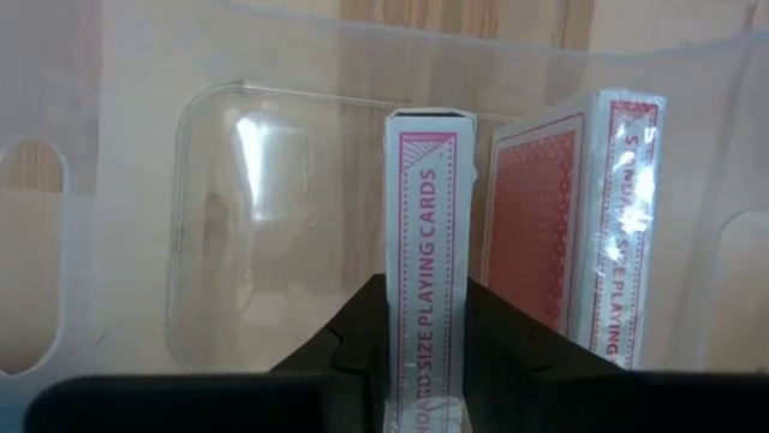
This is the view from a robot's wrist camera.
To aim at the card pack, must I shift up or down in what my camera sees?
up
